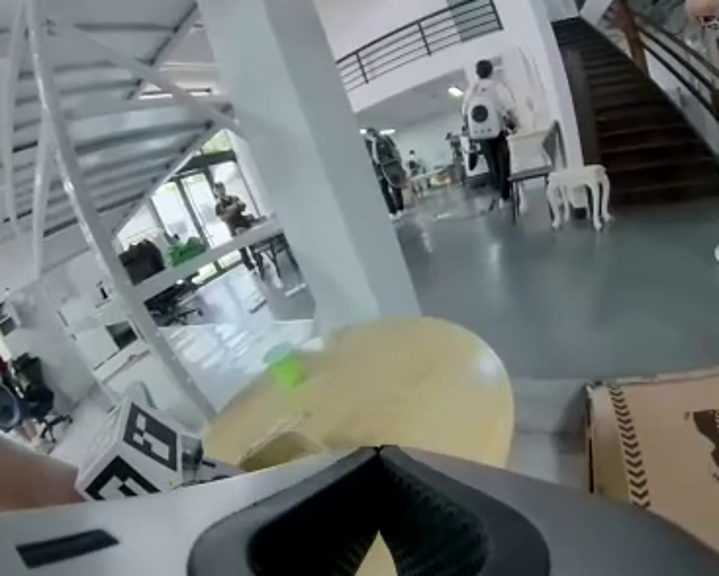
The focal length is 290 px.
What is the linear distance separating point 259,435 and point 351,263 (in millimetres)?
481

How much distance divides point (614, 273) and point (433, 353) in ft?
5.30

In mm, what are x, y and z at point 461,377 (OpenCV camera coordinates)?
(167, 149, 460)

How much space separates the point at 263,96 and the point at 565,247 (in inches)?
85.66

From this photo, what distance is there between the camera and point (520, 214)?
288.6 centimetres

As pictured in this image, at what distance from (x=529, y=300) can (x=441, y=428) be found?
4.738ft

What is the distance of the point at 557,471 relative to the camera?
0.81 metres

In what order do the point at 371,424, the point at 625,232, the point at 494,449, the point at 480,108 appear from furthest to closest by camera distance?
the point at 480,108
the point at 625,232
the point at 371,424
the point at 494,449

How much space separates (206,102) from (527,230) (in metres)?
2.60

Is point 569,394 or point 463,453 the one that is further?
point 569,394

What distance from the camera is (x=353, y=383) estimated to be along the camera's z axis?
56.5cm

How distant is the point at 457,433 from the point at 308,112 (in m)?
0.75

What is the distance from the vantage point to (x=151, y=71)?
0.57 m

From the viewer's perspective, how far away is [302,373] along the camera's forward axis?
0.66 meters

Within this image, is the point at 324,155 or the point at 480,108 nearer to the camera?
the point at 324,155

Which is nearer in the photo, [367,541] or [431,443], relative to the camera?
[367,541]

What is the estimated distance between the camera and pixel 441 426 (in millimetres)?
388

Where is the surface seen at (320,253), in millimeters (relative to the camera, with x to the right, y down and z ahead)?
(-113, -98, 843)

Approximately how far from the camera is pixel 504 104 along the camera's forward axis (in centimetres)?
297.8

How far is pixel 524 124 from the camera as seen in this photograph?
315.0 cm

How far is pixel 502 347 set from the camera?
131.1 centimetres

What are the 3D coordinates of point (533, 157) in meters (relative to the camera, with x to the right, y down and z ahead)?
(1.886, -1.447, 2.760)

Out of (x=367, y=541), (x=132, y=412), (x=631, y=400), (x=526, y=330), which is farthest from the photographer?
(x=526, y=330)
